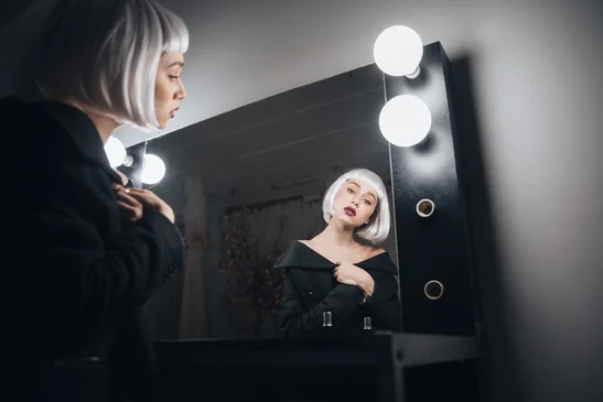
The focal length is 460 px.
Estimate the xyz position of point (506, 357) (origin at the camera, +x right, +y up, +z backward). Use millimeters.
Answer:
(434, -331, -971)

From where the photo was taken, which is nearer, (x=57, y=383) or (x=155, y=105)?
(x=57, y=383)

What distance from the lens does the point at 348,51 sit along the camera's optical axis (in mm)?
1325

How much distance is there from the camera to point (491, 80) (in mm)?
1125

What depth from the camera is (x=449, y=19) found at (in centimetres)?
121

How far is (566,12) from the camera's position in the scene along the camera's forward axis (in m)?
1.06

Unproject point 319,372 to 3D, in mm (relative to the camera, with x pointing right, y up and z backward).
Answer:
(39, -383, -1024)

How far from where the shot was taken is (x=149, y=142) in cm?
150

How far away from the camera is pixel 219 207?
4.20 feet

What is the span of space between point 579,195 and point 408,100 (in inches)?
17.0

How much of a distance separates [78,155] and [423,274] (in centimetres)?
77

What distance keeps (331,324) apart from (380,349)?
16.4 inches

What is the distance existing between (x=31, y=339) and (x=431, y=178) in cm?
88

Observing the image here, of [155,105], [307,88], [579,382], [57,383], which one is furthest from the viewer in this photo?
[307,88]

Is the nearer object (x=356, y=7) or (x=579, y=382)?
(x=579, y=382)

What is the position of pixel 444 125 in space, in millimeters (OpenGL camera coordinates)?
(346, 183, -1111)

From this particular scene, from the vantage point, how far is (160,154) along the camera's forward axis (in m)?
1.46

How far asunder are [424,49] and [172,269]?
82cm

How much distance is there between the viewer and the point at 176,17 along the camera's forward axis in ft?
3.85

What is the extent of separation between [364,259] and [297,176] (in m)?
0.28

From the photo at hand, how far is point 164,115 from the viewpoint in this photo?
1.13m

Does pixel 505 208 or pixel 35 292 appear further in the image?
pixel 505 208

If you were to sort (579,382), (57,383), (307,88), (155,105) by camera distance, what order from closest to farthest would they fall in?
(57,383) < (579,382) < (155,105) < (307,88)
